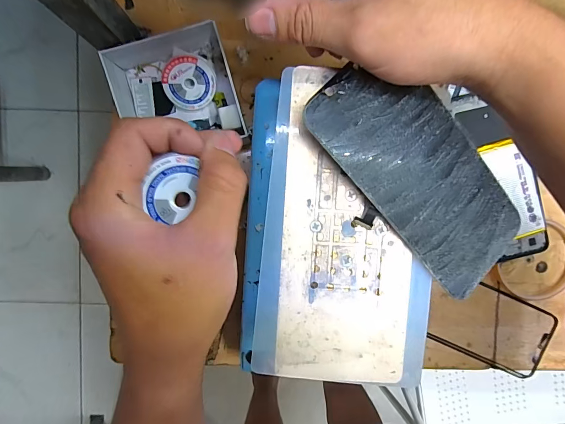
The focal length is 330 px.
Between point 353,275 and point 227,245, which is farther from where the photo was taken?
point 353,275

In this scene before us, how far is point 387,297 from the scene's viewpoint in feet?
0.676

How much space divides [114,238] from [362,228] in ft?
0.444

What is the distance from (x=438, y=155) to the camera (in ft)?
0.658

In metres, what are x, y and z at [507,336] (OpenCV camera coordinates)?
(0.236, 0.130, 0.347)

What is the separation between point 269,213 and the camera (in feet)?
0.656

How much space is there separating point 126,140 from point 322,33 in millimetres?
109

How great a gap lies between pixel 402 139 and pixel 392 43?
2.24 inches

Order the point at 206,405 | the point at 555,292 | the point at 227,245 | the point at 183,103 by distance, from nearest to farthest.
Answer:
1. the point at 227,245
2. the point at 183,103
3. the point at 555,292
4. the point at 206,405

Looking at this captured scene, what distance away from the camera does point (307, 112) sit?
0.591 ft

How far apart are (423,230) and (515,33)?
106mm

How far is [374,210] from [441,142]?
6.0cm

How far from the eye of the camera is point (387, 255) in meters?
0.205

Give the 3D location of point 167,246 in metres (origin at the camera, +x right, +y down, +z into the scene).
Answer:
(-0.052, 0.016, 0.151)

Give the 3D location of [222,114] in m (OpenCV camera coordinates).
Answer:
(-0.052, -0.086, 0.290)

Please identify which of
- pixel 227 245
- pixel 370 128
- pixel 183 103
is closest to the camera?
pixel 227 245

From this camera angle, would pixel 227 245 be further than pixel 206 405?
No

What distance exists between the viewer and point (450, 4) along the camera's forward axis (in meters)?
0.144

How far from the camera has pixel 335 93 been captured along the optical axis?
0.183m

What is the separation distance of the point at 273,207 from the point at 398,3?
0.119m

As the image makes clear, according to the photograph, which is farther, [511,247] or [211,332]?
[511,247]

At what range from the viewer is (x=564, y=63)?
14.7 cm

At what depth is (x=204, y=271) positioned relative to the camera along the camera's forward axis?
15.4 centimetres
